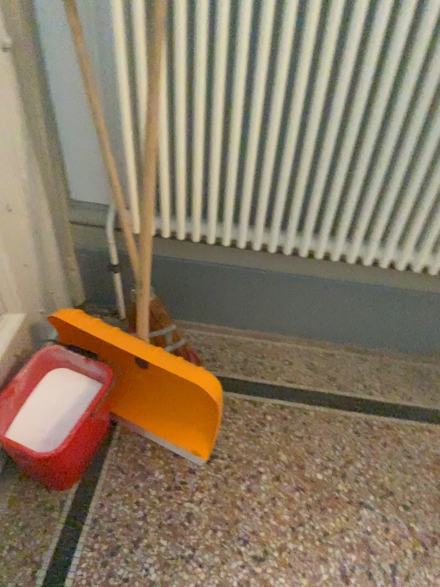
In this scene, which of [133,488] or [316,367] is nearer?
[133,488]

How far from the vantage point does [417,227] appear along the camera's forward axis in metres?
1.28

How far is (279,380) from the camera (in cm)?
162

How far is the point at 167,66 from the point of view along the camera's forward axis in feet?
3.98

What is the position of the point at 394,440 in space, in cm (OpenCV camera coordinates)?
(53, 47, 148)

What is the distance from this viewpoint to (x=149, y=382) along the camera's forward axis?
145cm

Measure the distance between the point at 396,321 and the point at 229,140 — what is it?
0.85 metres

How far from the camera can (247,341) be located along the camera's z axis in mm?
1737

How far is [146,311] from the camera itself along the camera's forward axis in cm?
131

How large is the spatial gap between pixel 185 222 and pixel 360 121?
540mm

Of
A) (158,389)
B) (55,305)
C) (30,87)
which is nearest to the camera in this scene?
(30,87)

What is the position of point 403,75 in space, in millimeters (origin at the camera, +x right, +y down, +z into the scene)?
(399, -457, 1050)

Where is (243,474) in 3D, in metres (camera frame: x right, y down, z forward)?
(0.07, 0.53, 1.39)

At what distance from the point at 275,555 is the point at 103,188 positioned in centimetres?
115

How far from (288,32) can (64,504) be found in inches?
50.8

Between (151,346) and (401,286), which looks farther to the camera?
(401,286)

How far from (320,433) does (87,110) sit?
3.81ft

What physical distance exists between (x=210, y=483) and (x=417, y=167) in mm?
1004

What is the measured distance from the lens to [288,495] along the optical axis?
1348 millimetres

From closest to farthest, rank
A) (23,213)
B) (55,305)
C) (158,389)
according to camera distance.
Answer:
(23,213)
(158,389)
(55,305)

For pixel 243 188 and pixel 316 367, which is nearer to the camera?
pixel 243 188

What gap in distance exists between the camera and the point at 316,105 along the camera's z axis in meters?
1.11

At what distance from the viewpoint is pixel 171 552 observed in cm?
123
